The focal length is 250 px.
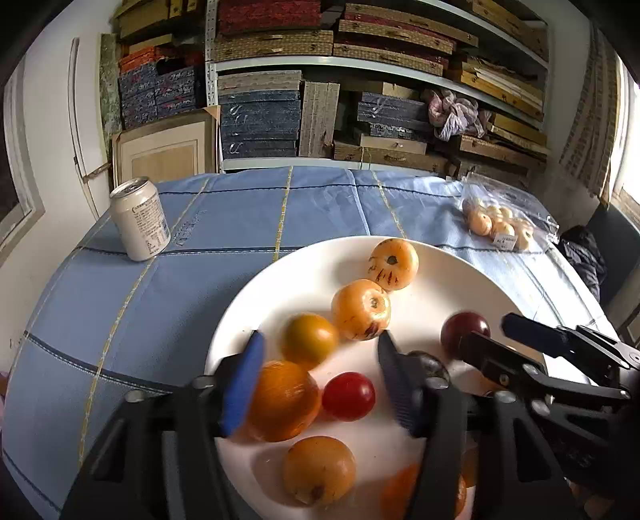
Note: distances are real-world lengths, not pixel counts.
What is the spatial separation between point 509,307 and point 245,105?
4.018ft

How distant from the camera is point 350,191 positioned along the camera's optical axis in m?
0.385

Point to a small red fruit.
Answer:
(348,395)

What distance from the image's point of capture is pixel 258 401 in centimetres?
10.4

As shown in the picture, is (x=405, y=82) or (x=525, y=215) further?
(x=405, y=82)

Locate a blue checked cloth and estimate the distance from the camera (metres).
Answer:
[168, 304], 0.202 metres

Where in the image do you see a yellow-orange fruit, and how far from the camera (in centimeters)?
(309, 339), 14.4 centimeters

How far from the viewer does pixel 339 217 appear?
1.076 feet

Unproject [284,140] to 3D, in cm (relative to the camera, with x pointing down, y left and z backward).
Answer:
(-64.2, 17.8, -106.7)

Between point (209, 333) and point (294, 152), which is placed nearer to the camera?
point (209, 333)

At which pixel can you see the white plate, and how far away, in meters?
(305,275), 0.206 meters

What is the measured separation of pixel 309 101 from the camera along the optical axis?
3.102 ft

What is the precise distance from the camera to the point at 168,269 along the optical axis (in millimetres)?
236

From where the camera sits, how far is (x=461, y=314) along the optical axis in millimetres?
153

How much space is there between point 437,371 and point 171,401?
147 millimetres

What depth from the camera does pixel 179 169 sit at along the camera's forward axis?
0.954 meters

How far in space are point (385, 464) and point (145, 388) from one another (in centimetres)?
18.1

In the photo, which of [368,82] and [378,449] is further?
[368,82]

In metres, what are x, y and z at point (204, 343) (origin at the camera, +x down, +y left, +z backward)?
(0.058, 0.095, -0.178)

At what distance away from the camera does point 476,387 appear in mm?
148

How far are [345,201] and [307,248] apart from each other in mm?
179
